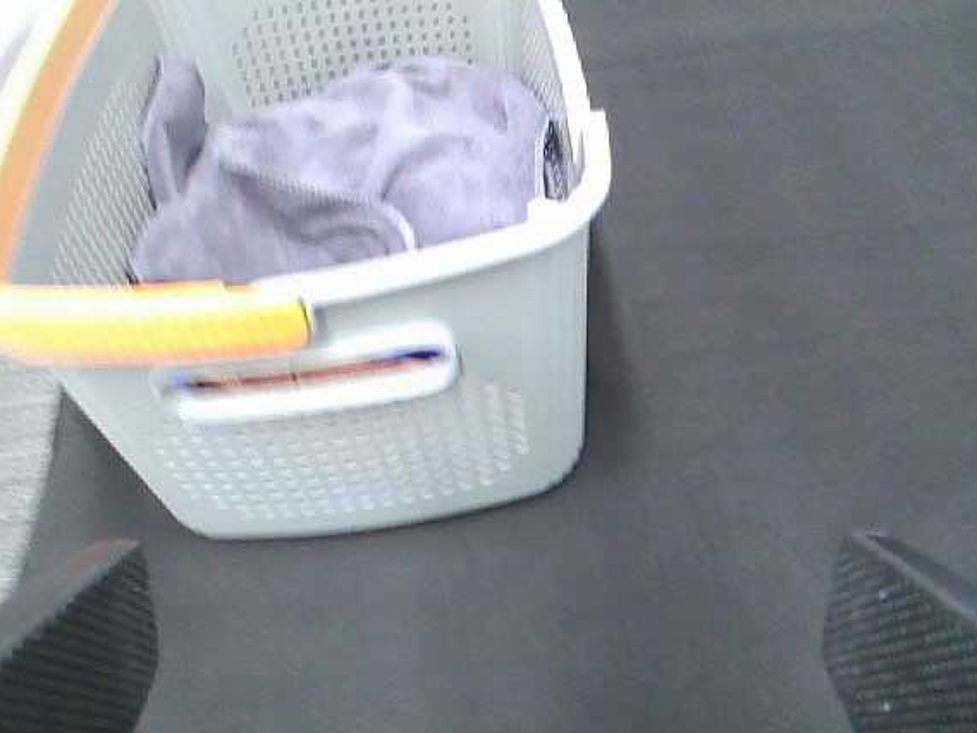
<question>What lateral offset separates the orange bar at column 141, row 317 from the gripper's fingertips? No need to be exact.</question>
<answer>12 cm left, approximately.</answer>
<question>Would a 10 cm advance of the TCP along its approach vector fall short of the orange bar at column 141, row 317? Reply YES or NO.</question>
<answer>YES</answer>
